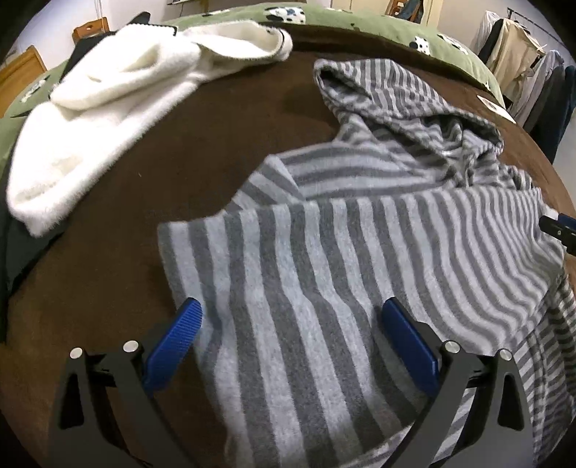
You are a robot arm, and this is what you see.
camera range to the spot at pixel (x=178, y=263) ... 11 cm
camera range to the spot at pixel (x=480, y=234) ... 14 cm
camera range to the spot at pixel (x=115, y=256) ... 14 cm
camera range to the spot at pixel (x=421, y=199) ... 14 cm
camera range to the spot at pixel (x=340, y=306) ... 11 cm
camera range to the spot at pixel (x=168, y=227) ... 11 cm
